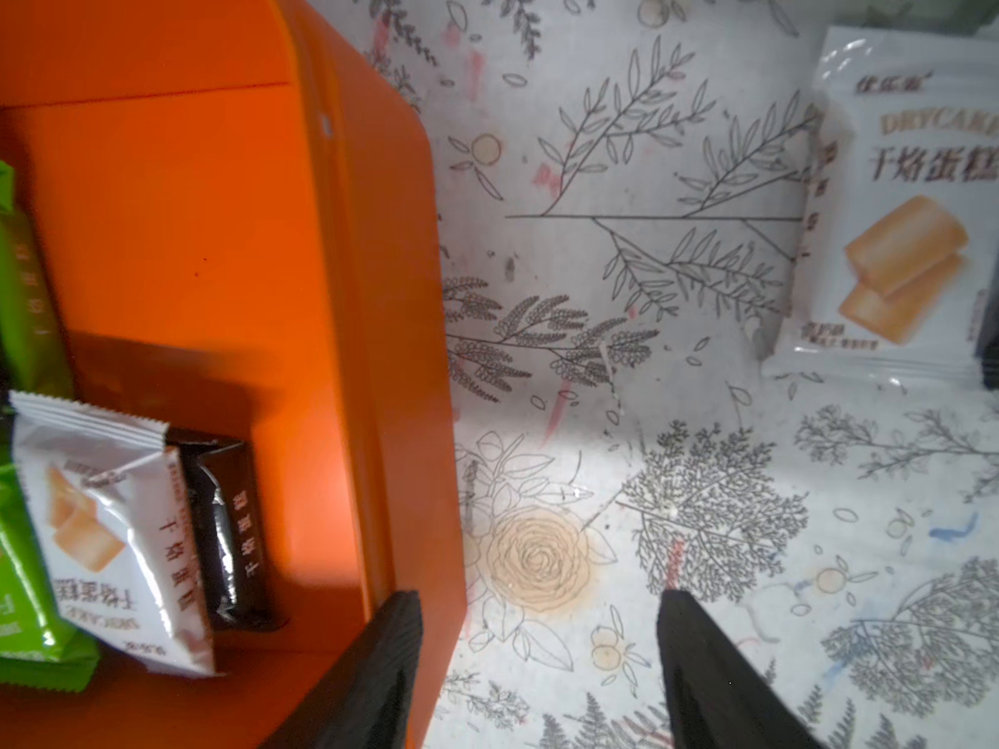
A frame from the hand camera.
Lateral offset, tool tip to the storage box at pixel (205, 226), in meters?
Maybe 0.107 meters left.
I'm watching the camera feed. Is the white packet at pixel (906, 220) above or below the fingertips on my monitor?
The white packet at pixel (906, 220) appears above the fingertips in the photo.
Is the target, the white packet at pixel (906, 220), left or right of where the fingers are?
I'm going with right.
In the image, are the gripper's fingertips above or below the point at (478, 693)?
The gripper's fingertips appear above the point at (478, 693) in the image.
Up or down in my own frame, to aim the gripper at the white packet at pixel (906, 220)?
It's up.
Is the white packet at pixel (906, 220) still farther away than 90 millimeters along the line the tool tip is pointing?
no
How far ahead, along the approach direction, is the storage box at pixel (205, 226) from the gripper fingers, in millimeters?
74 millimeters more.
